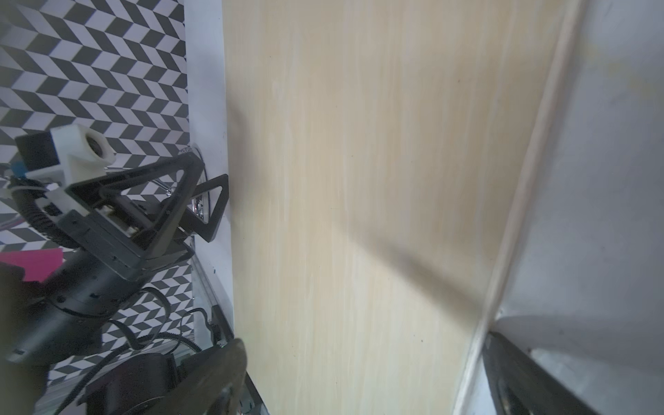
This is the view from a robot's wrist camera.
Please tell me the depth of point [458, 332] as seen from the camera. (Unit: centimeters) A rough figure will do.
about 10 centimetres
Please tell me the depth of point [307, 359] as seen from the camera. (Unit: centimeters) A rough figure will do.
about 20 centimetres
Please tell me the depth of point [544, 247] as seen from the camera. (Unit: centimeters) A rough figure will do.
about 8 centimetres
